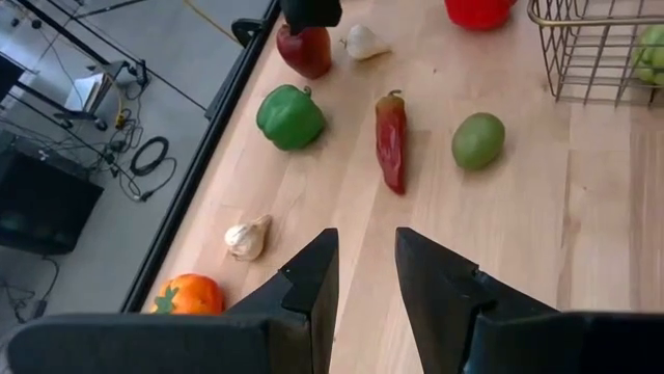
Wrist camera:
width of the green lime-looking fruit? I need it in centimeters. ~6.1 cm
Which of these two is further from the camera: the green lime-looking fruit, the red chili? the red chili
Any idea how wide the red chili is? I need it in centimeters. ~3.3 cm
